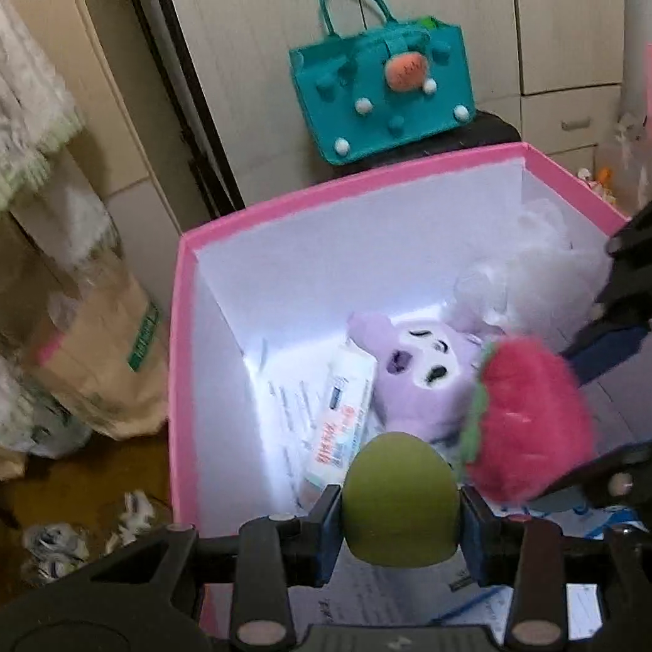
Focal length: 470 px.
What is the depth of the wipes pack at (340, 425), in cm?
22.5
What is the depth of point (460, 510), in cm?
14.2
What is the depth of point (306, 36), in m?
0.69
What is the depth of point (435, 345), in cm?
24.6
